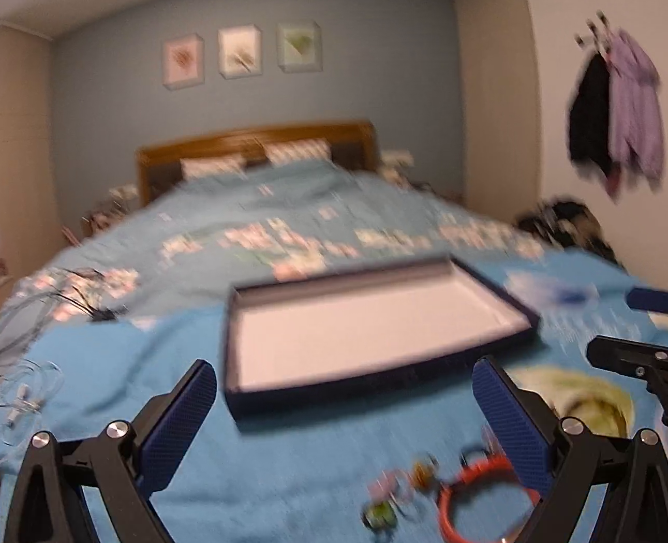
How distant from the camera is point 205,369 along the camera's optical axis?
103mm

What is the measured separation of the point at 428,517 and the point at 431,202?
4.306ft

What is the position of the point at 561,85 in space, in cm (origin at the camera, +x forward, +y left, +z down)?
(128.3, -134.2, -111.2)

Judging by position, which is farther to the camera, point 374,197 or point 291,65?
point 291,65

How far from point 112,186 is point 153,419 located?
272.1cm

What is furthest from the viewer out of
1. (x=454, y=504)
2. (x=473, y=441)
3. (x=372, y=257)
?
(x=372, y=257)

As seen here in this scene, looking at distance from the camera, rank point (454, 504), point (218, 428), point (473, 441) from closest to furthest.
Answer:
point (454, 504)
point (473, 441)
point (218, 428)

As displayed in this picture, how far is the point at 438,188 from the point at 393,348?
2.552 meters

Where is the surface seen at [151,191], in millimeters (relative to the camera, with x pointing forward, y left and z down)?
(2041, 1358, -592)

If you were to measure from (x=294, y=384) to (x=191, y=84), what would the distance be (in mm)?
2475

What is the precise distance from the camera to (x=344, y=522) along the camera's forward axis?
14.0 cm

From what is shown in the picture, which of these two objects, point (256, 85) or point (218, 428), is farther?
point (256, 85)

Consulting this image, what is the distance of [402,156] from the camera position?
7.946ft

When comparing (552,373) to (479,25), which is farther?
(479,25)

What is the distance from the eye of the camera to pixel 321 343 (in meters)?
0.310

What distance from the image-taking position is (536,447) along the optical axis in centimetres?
6.1

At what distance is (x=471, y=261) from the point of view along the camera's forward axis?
70.3 centimetres

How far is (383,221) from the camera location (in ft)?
3.618

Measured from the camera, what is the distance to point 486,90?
77.75 inches

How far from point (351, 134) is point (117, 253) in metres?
1.817

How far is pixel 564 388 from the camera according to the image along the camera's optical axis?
207 mm

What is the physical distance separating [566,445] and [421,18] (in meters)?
2.975

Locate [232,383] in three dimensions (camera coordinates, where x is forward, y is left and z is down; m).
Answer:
(0.236, 0.082, 0.089)
